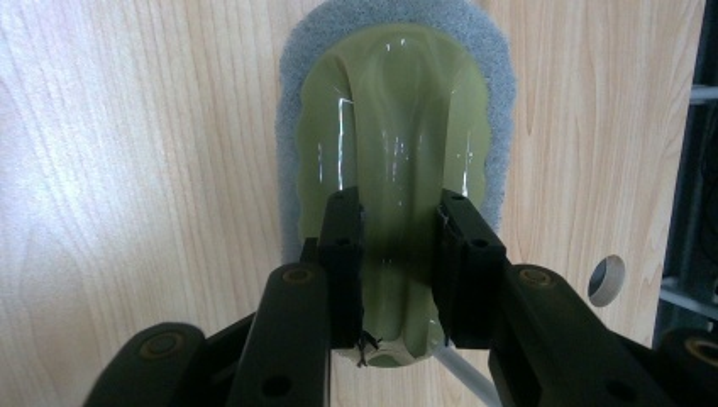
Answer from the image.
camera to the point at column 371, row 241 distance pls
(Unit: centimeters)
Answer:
9.2
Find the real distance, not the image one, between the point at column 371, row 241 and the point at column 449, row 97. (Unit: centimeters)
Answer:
4.0
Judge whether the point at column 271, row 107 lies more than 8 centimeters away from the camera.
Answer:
Yes
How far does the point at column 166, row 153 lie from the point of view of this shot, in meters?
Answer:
0.172
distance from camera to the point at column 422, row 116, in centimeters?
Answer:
8.8
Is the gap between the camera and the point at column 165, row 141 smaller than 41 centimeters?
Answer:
Yes
